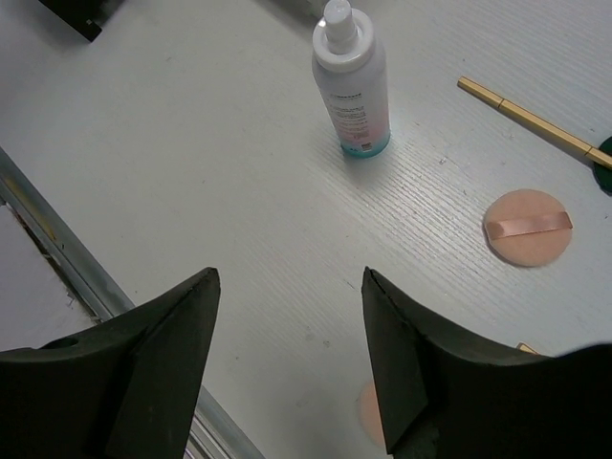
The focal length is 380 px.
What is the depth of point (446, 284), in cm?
29.9
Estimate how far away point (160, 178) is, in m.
0.38
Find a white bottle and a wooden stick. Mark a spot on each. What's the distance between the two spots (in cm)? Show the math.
White bottle: pixel (349, 61), depth ≈ 20.0 cm
Wooden stick: pixel (517, 114), depth ≈ 29.8 cm
Gap in the image plane ≈ 14.7 cm
Depth gap = 29.8 - 20.0 = 9.8 cm
Distance = sqrt(gap in the image plane^2 + depth gap^2) = sqrt(14.7^2 + 9.8^2) = 17.7 cm
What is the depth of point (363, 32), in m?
0.20
